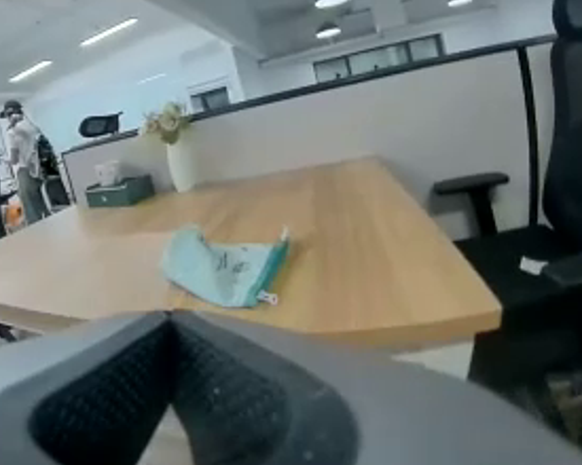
* **the point at [468, 106]/the point at [303, 13] farther from lens:** the point at [303, 13]
* **the point at [259, 307] or the point at [229, 129] nearer camera:** the point at [259, 307]
* **shallower of the point at [64, 269] and the point at [403, 20]:** the point at [64, 269]
* **the point at [350, 104] range from camera:** 97.6cm
